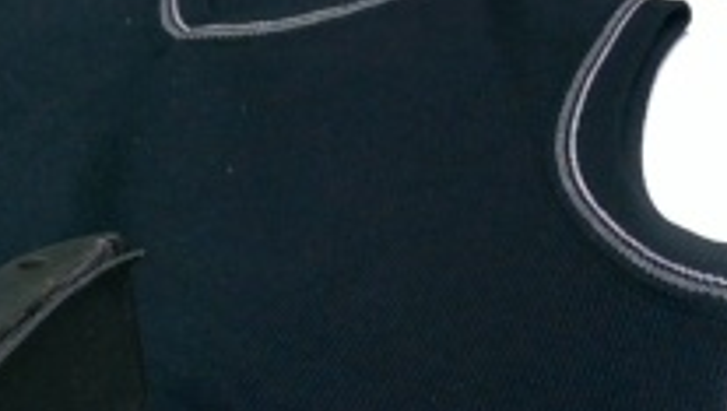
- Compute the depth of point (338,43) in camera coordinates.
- 33.4 centimetres.
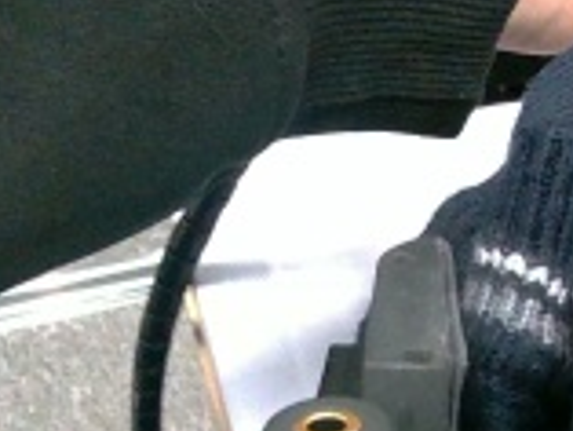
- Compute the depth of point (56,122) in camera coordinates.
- 13.7 centimetres.
